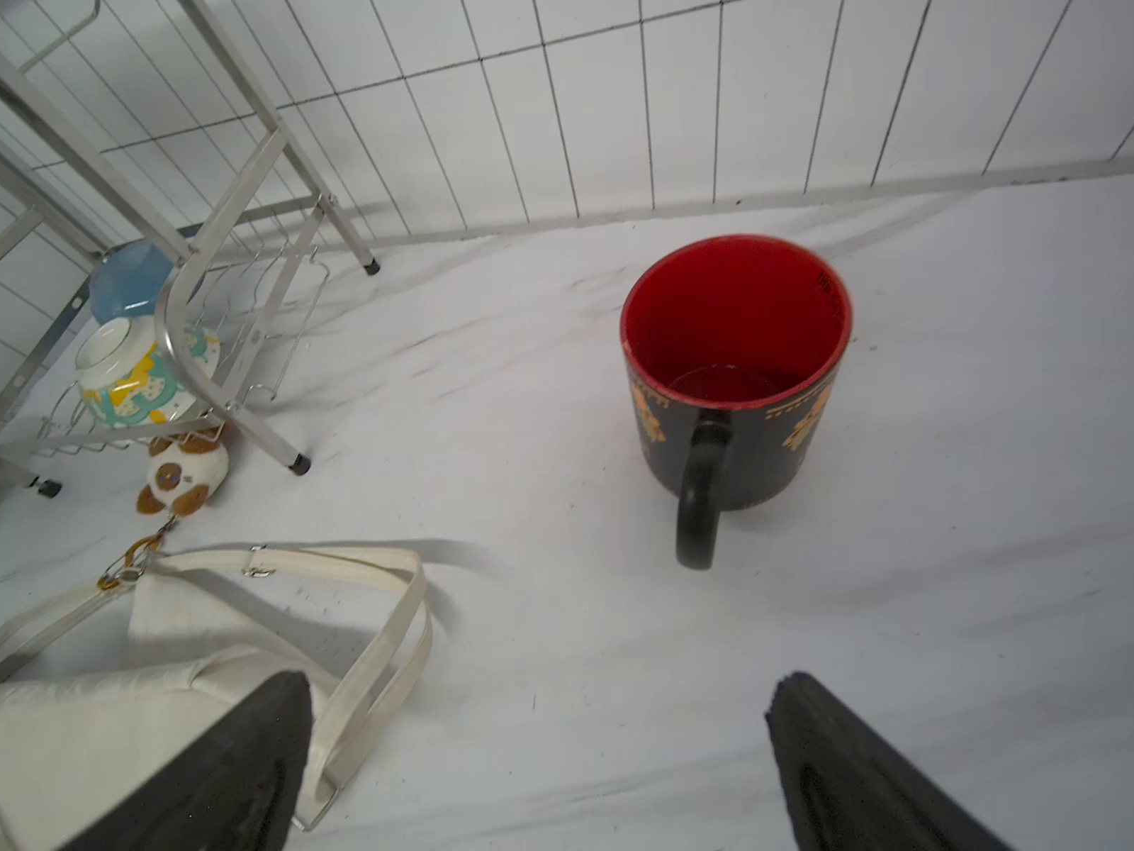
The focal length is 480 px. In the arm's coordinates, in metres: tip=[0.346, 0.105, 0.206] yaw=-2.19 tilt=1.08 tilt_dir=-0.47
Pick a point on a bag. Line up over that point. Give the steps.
Bag: pixel (9, 764)
Going straight down, the gripper lands at: (637, 743)
Gap right in the image ~ -0.358 m
Gap up in the image ~ -0.013 m
Image right, in the arm's axes = (cos(yaw), sin(yaw)) = (cos(-2.19), sin(-2.19)) = (-0.580, -0.814)
Image up, in the arm's axes = (-sin(yaw), cos(yaw)) = (0.814, -0.580)
Move = gap right * image right + gap up * image up = -0.358 * (-0.580, -0.814) + (-0.013) * (0.814, -0.580) = (0.197, 0.299) m
New position = tip + move = (0.346, 0.105) + (0.197, 0.299) = (0.543, 0.404) m
Length of the move = sqrt(0.197**2 + 0.299**2) = 0.358 m
Lined up already (within 0.02 m)? 0.358 >= 0.02, so no
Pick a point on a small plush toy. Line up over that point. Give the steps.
Small plush toy: pixel (188, 462)
Going straight down, the gripper lands at: (637, 743)
Gap right in the image ~ -0.351 m
Gap up in the image ~ 0.186 m
Image right, in the arm's axes = (cos(yaw), sin(yaw)) = (cos(-2.19), sin(-2.19)) = (-0.580, -0.814)
Image up, in the arm's axes = (-sin(yaw), cos(yaw)) = (0.814, -0.580)
Move = gap right * image right + gap up * image up = -0.351 * (-0.580, -0.814) + 0.186 * (0.814, -0.580) = (0.355, 0.178) m
New position = tip + move = (0.346, 0.105) + (0.355, 0.178) = (0.701, 0.283) m
Length of the move = sqrt(0.355**2 + 0.178**2) = 0.397 m
Lined up already (within 0.02 m)? 0.397 >= 0.02, so no
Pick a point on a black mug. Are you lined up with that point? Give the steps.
Black mug: pixel (737, 314)
Going straight down, the gripper lands at: (637, 743)
Gap right in the image ~ 0.084 m
Gap up in the image ~ 0.192 m
Image right, in the arm's axes = (cos(yaw), sin(yaw)) = (cos(-2.19), sin(-2.19)) = (-0.580, -0.814)
Image up, in the arm's axes = (-sin(yaw), cos(yaw)) = (0.814, -0.580)
Move = gap right * image right + gap up * image up = 0.084 * (-0.580, -0.814) + 0.192 * (0.814, -0.580) = (0.108, -0.180) m
New position = tip + move = (0.346, 0.105) + (0.108, -0.180) = (0.454, -0.075) m
Length of the move = sqrt(0.108**2 + (-0.180)**2) = 0.210 m
Lined up (within 0.02 m)? 0.210 >= 0.02, so no
